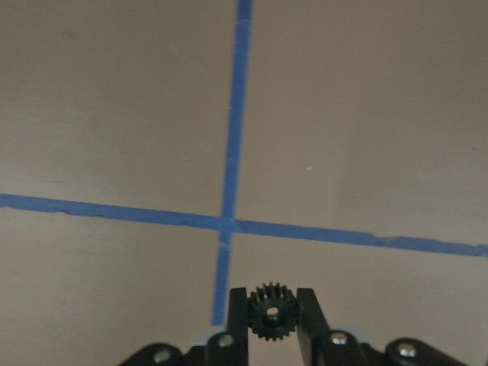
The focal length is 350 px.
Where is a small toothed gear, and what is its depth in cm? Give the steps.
Location: (273, 308)
Endpoints: (272, 283), (274, 340)
Apparent size = √((274 − 272)² + (340 − 283)²) = 57 px
Real size ≈ 2.3 cm
Depth = focal length × real size / apparent size = 350 × 2.3 / 57 = 14.1 cm
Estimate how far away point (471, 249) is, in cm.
26.4
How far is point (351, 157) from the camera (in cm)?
24.6
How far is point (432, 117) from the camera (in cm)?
24.3
